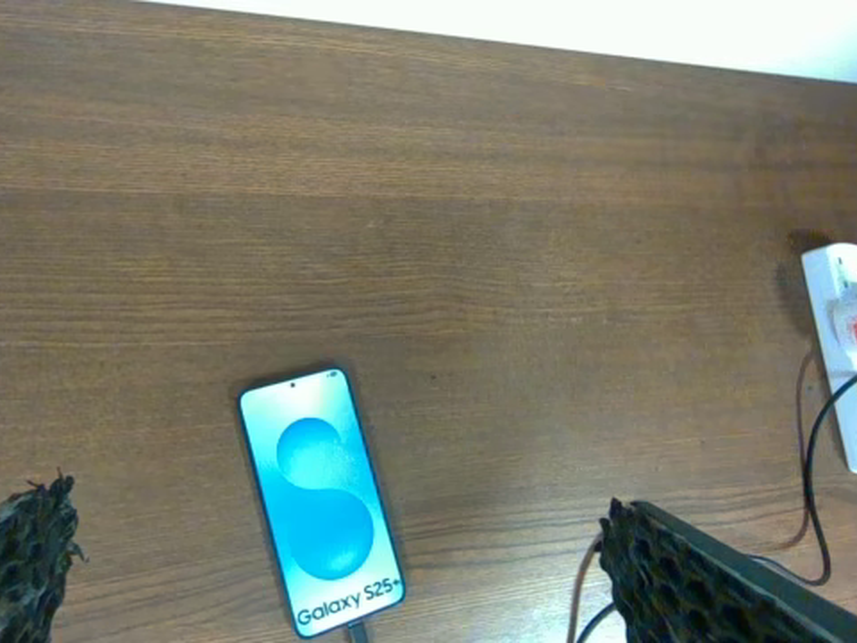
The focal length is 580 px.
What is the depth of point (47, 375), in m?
0.35
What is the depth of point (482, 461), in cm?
41.6
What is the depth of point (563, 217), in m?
0.48
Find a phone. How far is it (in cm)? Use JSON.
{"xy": [334, 547], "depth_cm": 36.8}
